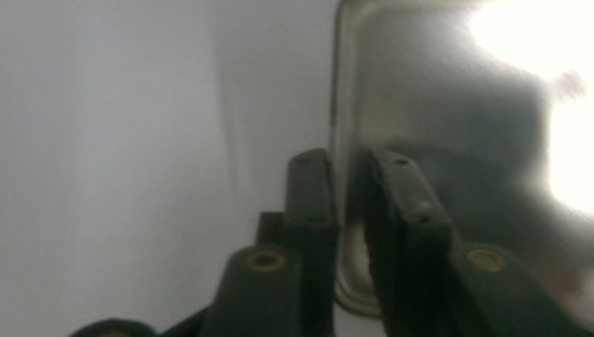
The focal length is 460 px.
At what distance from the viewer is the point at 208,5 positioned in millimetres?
166

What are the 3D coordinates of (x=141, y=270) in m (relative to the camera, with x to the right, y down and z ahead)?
(-0.044, 0.029, 0.132)

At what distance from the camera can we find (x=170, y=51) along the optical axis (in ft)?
0.513

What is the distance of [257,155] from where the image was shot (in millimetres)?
152

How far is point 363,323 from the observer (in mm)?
138

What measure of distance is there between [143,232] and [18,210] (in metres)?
0.034

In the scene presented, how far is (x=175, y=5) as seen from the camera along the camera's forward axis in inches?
6.39

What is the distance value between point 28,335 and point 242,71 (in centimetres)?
10.1

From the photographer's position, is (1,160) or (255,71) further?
(255,71)

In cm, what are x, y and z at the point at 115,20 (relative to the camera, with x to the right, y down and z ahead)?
(-6.1, -5.0, 15.5)

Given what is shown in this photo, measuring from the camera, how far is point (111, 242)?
0.133 meters

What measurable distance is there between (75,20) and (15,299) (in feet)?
0.290

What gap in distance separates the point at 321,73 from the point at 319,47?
11mm

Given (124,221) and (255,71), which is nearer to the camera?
(124,221)

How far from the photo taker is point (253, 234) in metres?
0.144

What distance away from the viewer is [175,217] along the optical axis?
0.139 m
